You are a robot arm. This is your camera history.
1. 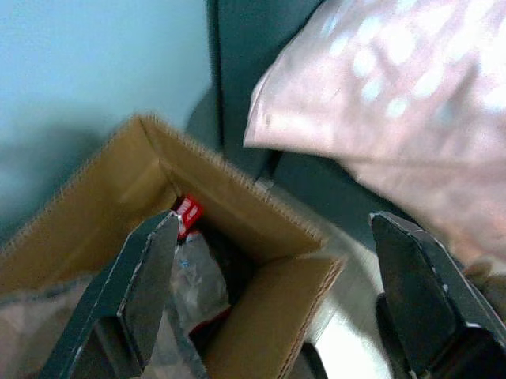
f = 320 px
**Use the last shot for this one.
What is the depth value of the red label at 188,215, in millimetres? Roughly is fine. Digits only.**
514

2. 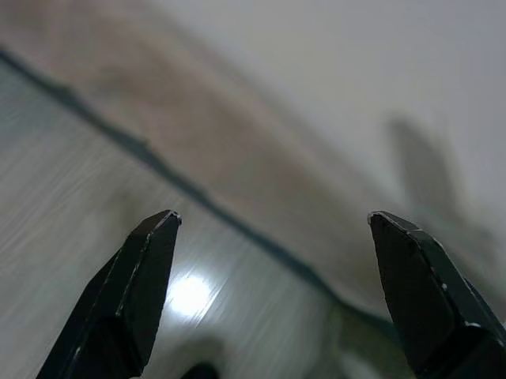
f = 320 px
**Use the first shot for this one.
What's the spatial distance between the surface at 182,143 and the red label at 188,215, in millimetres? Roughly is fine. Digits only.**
197

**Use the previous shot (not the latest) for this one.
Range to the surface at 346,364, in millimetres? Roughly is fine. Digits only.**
630

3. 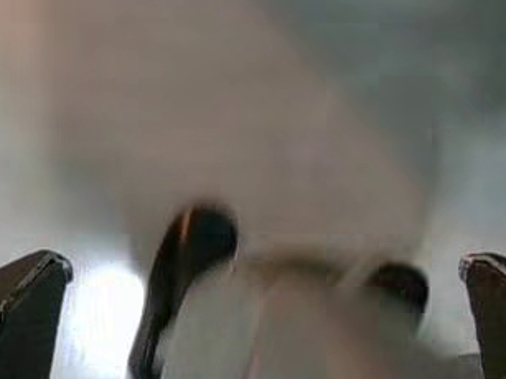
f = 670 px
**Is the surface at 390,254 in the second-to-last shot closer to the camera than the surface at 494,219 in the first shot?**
Yep

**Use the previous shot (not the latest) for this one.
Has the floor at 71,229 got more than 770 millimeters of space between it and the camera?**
Nope

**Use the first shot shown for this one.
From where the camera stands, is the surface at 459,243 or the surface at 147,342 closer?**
surface at 147,342

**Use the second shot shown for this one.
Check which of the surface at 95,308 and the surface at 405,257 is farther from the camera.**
surface at 405,257

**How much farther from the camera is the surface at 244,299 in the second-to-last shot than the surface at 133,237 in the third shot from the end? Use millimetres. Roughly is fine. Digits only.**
571

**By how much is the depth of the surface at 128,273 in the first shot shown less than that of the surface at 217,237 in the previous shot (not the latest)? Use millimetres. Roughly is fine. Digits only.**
597

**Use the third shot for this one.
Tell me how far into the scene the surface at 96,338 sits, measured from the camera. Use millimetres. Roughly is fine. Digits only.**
664

